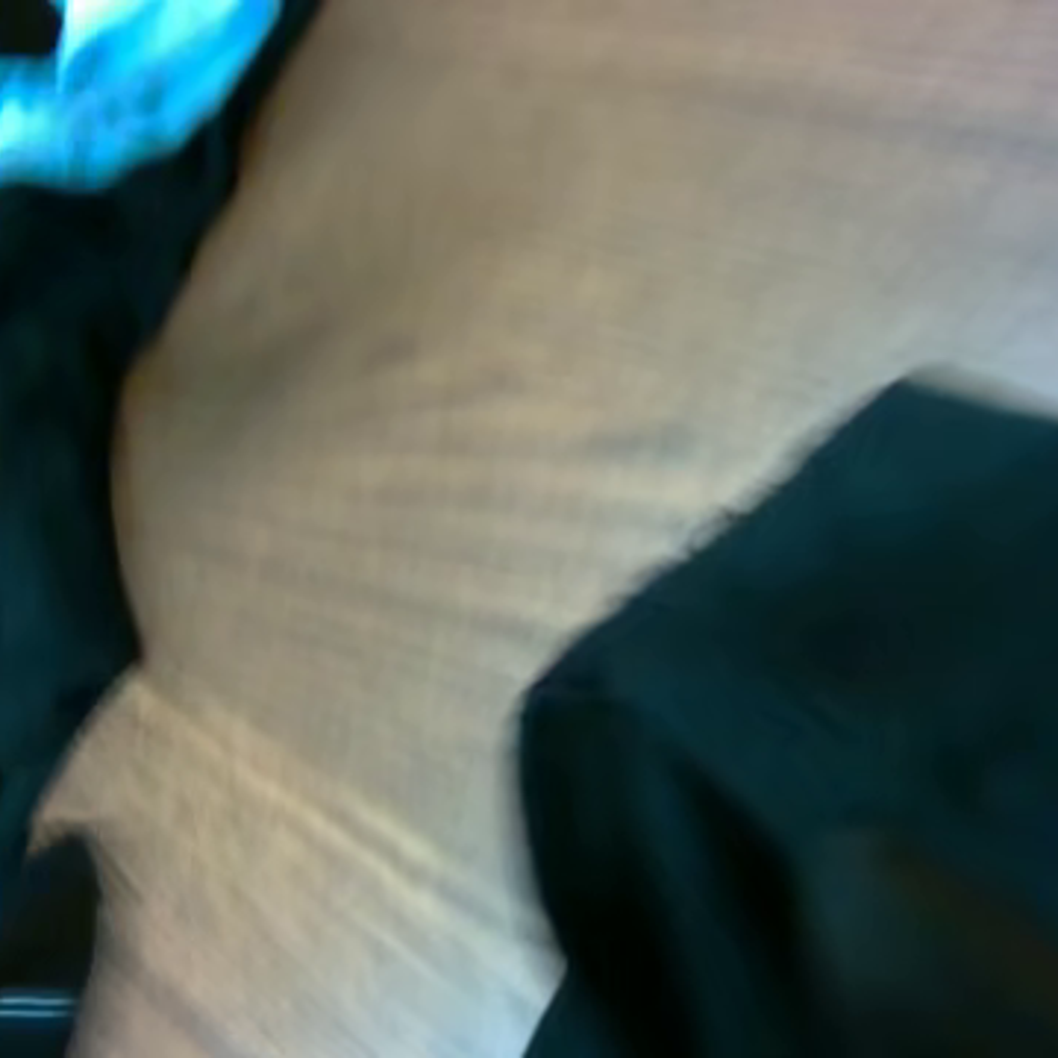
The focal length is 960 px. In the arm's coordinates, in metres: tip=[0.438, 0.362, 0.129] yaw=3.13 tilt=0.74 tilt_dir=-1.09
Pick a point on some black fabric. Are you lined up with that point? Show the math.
Black fabric: at (965, 774)
Spot straight below the gripper: (701, 796)
Offset right in the picture ≈ 0.053 m
Offset up in the picture ≈ 0.007 m
Picture right, in the arm's axes = (cos(yaw), sin(yaw)) = (cos(3.13), sin(3.13)) = (-1.000, 0.012)
Picture up, in the arm's axes = (-sin(yaw), cos(yaw)) = (-0.012, -1.000)
Move = offset right * picture right + offset up * picture up = 0.053 * (-1.000, 0.012) + 0.007 * (-0.012, -1.000) = (-0.053, -0.006) m
New position = tip + move = (0.438, 0.362) + (-0.053, -0.006) = (0.385, 0.356) m
Distance to move = sqrt((-0.053)^2 + (-0.006)^2) = 0.053 m
Lined up (within 0.02 m)? 0.053 >= 0.02, so no
